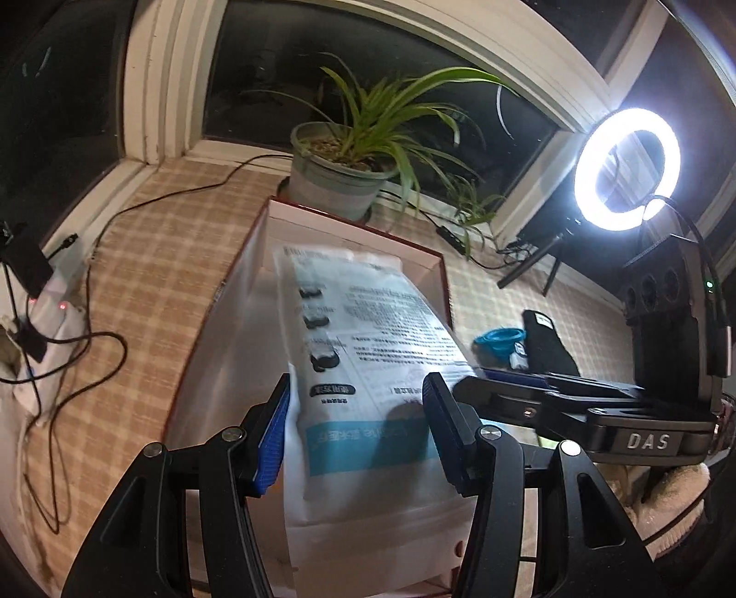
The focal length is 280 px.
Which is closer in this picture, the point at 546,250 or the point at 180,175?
the point at 180,175

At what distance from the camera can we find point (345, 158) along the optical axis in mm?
349

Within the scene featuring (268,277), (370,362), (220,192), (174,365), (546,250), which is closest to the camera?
(370,362)

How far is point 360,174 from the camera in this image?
301 millimetres

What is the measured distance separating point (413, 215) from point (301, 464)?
1.585ft

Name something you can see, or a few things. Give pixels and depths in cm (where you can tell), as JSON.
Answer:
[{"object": "open red box", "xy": [442, 272], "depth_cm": 27.1}, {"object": "power strip", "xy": [55, 331]}, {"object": "black glove", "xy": [548, 341], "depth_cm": 39.3}, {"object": "blue funnel", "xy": [499, 343], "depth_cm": 35.9}, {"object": "ring light", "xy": [626, 170]}, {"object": "potted plant", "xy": [341, 180], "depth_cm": 31.0}]

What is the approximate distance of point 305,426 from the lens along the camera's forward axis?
4.35 inches

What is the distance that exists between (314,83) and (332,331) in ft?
1.37

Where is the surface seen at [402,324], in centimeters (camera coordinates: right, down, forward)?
(2.5, 1.1, 17.7)

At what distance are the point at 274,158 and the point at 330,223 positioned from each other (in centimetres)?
28.4

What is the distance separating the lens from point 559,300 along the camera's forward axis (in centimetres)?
55.4

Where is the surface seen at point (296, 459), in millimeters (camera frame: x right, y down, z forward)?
(-27, 63, 103)

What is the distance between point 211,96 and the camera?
0.33 meters

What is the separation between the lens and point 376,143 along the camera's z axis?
0.32m

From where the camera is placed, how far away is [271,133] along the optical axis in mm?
411

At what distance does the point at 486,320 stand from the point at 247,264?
0.35m

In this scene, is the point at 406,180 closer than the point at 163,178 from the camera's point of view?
Yes

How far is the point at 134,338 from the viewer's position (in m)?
0.21
